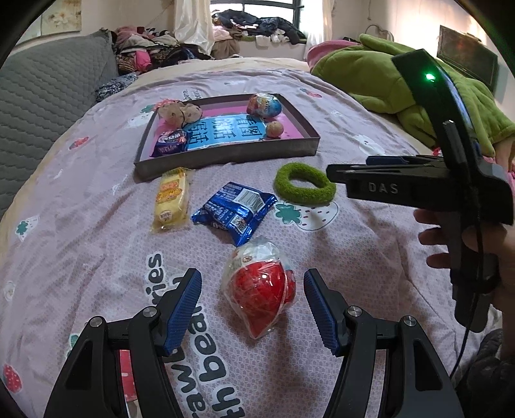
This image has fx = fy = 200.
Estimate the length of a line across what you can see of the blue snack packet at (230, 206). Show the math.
Physical size ≈ 6.2 cm
Endpoints: (213, 194), (258, 226)
Size in pixels = √((258 - 213)² + (226 - 194)²) = 55 px
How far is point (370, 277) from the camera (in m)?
0.166
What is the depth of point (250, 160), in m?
0.304
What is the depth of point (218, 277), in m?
0.174
